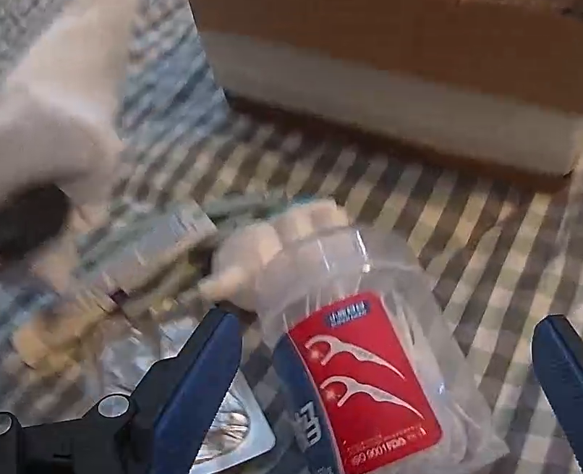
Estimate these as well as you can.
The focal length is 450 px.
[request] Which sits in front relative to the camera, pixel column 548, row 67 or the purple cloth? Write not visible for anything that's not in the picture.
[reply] not visible
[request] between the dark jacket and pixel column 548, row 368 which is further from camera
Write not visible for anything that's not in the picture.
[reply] not visible
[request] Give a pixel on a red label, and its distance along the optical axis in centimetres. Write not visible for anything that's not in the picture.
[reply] column 375, row 378, 11 cm
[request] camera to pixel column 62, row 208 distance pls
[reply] 14 cm
